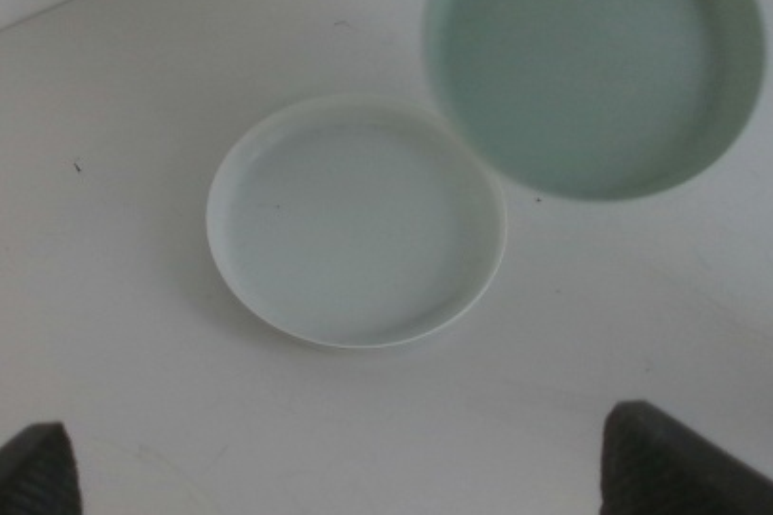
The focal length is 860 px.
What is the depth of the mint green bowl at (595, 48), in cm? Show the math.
True size ≈ 17.2 cm
Edges: (426, 56), (764, 56)
Size in pixels = 764 − 426 = 338 px
Depth = focal length × true size ÷ size in pixels = 860 × 17.2 ÷ 338 = 43.8 cm
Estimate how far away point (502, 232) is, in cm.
53.1
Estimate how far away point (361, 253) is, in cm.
53.9
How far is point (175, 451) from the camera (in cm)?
47.9
